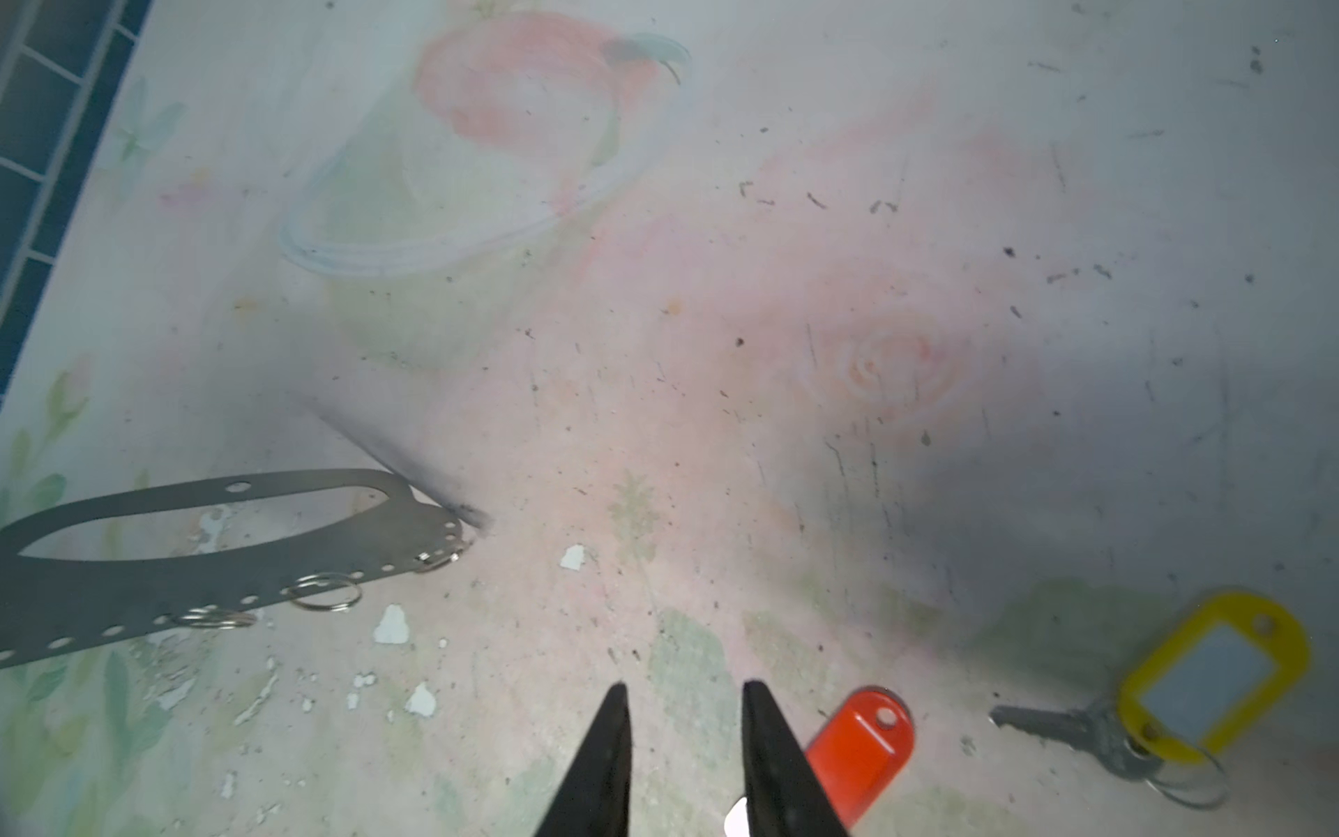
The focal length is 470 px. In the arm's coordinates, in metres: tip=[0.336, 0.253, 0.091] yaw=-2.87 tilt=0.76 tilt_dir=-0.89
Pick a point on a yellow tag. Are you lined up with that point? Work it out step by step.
Yellow tag: pixel (1212, 681)
Spot straight below the gripper: (756, 638)
Gap right in the image ≈ 0.123 m
Gap up in the image ≈ -0.005 m
Image right, in the arm's axes = (cos(yaw), sin(yaw)) = (cos(-2.87), sin(-2.87)) = (-0.963, -0.268)
Image up, in the arm's axes = (-sin(yaw), cos(yaw)) = (0.268, -0.963)
Move = gap right · image right + gap up · image up = 0.123 · (-0.963, -0.268) + (-0.005) · (0.268, -0.963) = (-0.120, -0.028) m
New position = tip + move = (0.336, 0.253) + (-0.120, -0.028) = (0.216, 0.225) m
Distance to move = √((-0.120)² + (-0.028)²) = 0.123 m
Lined up (within 0.02 m)? 0.123 ≥ 0.02, so no
